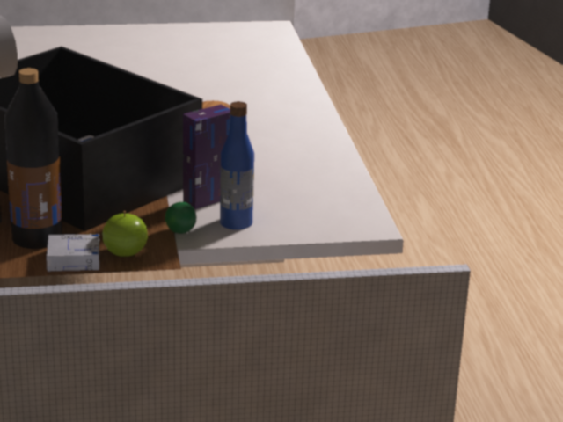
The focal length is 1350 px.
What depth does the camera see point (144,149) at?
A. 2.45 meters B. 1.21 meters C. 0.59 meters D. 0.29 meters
A
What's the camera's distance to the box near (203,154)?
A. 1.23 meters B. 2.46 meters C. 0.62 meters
B
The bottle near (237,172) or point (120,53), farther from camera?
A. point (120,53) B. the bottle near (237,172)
A
